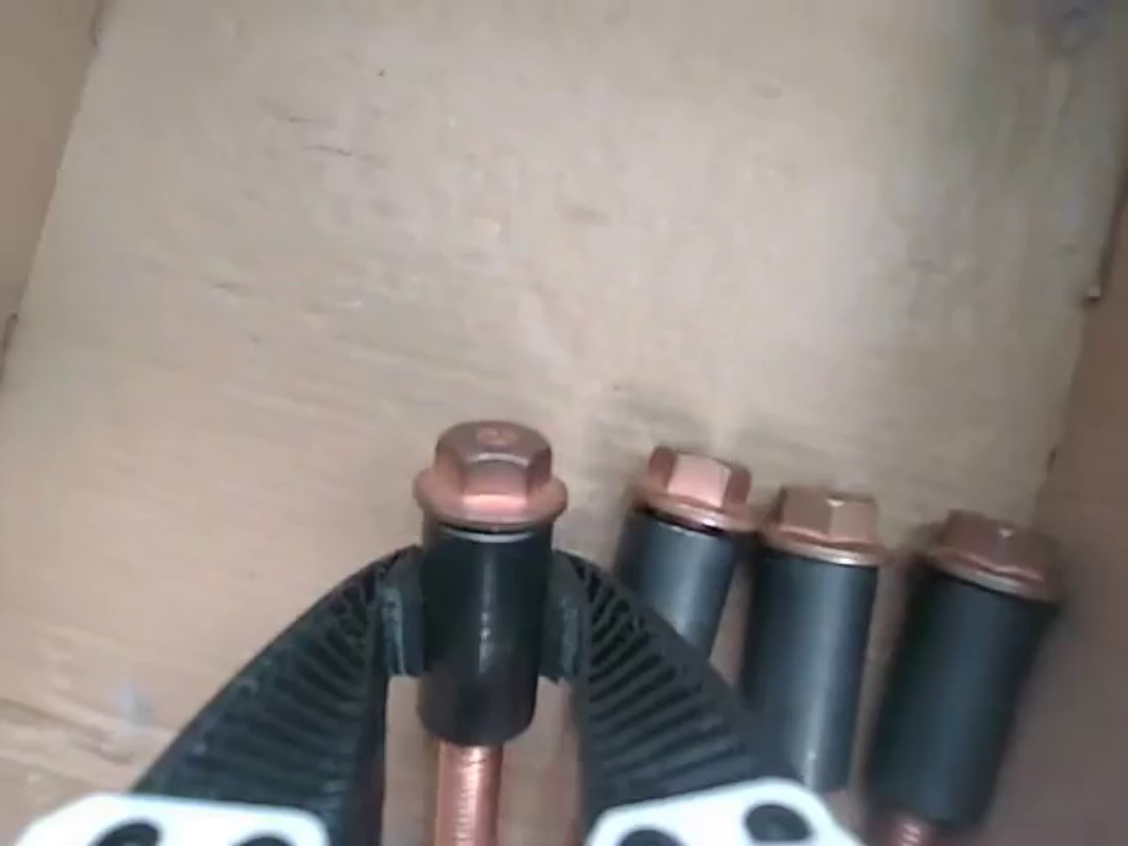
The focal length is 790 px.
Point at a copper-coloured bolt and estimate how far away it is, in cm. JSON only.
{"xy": [695, 489], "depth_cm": 13.0}
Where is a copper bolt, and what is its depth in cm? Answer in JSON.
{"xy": [467, 767], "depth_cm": 12.0}
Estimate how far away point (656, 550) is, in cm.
12.9
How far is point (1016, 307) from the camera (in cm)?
14.0
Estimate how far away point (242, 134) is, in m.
0.146
